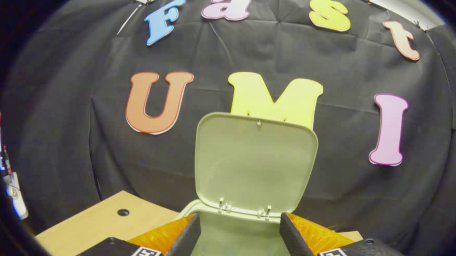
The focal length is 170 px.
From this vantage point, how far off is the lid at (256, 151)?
About 0.256 meters.
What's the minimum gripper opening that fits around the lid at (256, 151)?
About 0.196 meters.
